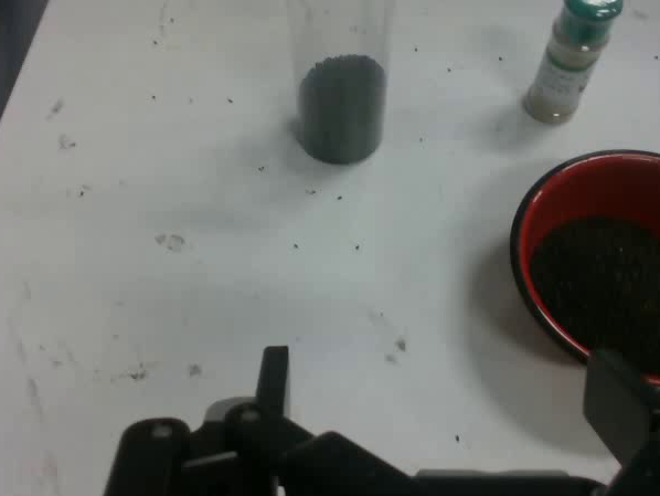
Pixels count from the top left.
nearest pick (the spot at pixel [523, 35], the bowl @ [544, 201]) ... bowl @ [544, 201]
the spot at pixel [284, 287] z-depth (cm) ... 44.9
the jar @ [342, 93] depth (from camera) (cm) ... 42.8
distance camera to the shaker @ [572, 53] (cm) ... 45.4
the spot at pixel [145, 117] z distance from camera (cm) ... 52.1
the shaker @ [572, 53]–the bowl @ [544, 201] distance (cm) ... 11.1
less depth (the spot at pixel [82, 73] vs the spot at pixel [29, 410]) ... spot at pixel [29, 410]
closer: the spot at pixel [497, 161] or the spot at pixel [31, 3] ... spot at pixel [497, 161]
